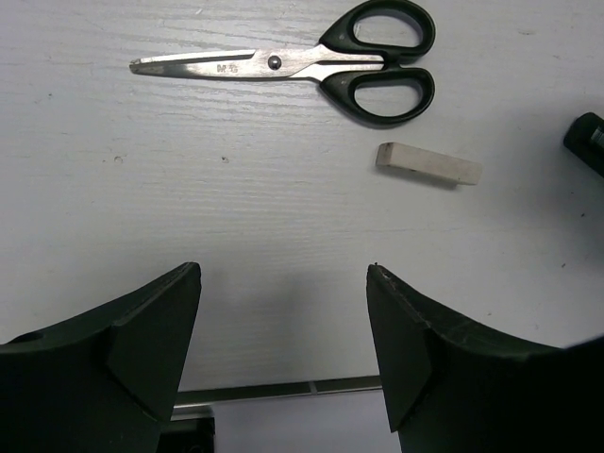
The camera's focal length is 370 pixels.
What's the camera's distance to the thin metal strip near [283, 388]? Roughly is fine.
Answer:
9in.
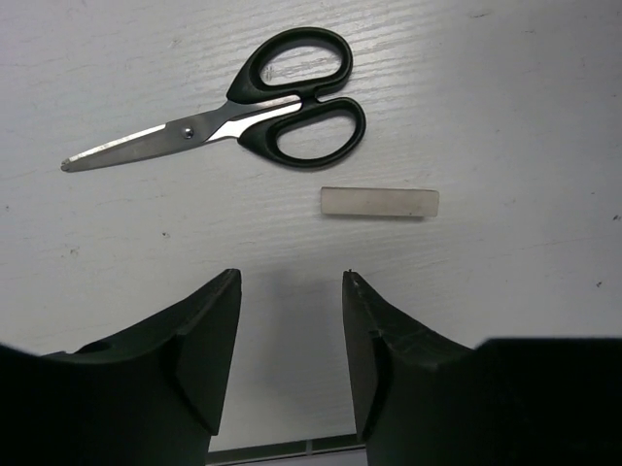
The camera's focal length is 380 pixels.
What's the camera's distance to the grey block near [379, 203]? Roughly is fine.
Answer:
7in.
